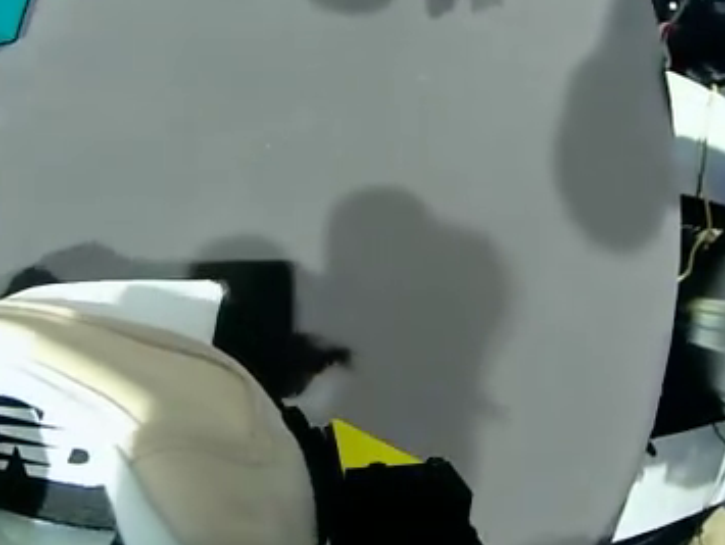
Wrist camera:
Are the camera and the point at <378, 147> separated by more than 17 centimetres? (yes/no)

Yes

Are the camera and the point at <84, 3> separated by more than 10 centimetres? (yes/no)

Yes

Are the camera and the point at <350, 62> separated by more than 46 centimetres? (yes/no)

No

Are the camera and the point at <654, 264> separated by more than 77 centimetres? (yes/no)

No

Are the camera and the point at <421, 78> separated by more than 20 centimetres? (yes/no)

Yes

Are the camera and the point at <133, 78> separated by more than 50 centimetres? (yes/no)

No

